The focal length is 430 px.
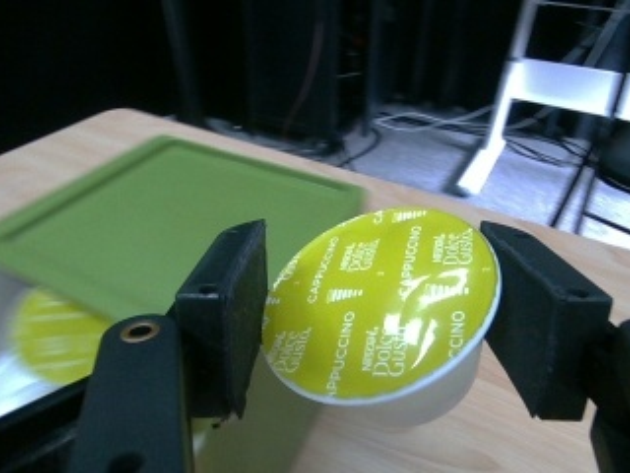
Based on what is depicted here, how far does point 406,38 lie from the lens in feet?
6.074

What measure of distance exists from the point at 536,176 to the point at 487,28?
650 mm

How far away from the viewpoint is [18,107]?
1117 millimetres

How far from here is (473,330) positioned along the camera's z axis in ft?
0.219

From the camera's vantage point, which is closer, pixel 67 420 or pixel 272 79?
pixel 67 420

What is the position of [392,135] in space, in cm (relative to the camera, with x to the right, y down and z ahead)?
(32.1, -41.7, 175.1)

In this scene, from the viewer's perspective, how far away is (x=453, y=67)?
180.6 cm

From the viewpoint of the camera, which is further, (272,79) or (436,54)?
(436,54)

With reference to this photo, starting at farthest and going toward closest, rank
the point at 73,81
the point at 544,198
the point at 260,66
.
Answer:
the point at 260,66
the point at 544,198
the point at 73,81

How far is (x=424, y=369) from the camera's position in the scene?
64 mm

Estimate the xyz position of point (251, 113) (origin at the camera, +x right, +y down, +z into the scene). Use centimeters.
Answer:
(-25.0, -48.3, 168.8)

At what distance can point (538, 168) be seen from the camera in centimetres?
153.3

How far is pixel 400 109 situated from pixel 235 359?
2022 mm

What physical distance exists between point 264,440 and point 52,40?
4.392 ft

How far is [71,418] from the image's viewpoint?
0.211ft

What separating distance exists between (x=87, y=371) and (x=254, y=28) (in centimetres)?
150.9

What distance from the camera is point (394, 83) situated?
1980 mm

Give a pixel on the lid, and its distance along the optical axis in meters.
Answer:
(158, 223), 0.198 meters

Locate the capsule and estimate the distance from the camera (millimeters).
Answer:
[382, 300], 76 millimeters
